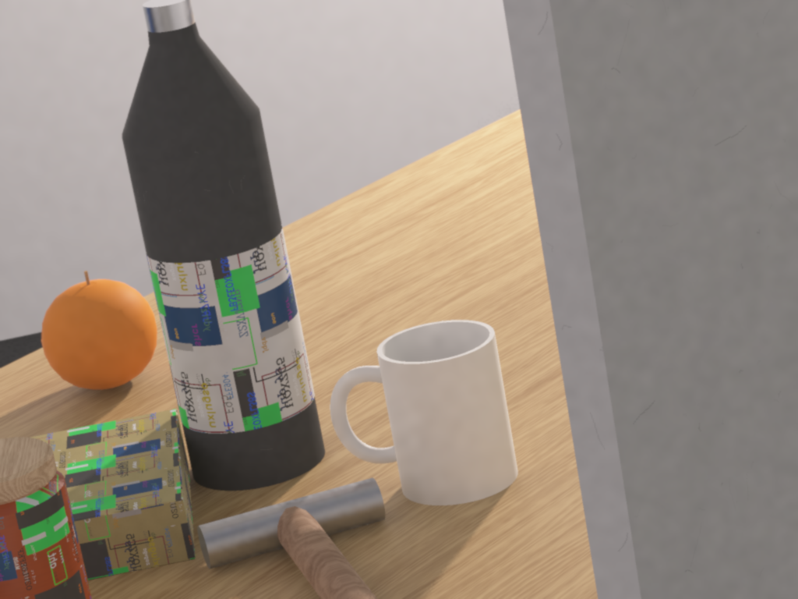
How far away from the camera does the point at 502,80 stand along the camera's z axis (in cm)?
467.1

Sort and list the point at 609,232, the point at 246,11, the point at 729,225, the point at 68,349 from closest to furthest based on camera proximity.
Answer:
the point at 609,232, the point at 729,225, the point at 68,349, the point at 246,11

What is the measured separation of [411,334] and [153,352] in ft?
1.095

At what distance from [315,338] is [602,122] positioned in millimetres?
1026

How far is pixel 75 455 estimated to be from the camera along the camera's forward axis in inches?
65.28

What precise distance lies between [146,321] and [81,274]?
9.225 ft

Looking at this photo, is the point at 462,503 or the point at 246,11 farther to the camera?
the point at 246,11

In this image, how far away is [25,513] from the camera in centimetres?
140.7

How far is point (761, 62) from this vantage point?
0.982m

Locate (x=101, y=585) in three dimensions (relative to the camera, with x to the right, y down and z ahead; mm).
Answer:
(-178, 171, 1557)

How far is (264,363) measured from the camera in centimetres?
163.9

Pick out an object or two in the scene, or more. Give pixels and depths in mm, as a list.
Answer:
- mug (438, 412): 1563 mm

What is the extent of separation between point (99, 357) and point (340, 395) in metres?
0.307

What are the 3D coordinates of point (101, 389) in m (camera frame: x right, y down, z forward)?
(-0.215, 0.065, 1.885)

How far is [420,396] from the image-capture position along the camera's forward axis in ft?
5.127

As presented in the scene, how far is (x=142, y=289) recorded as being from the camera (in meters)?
4.681

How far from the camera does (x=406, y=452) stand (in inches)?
62.44

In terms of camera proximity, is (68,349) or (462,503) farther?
(68,349)
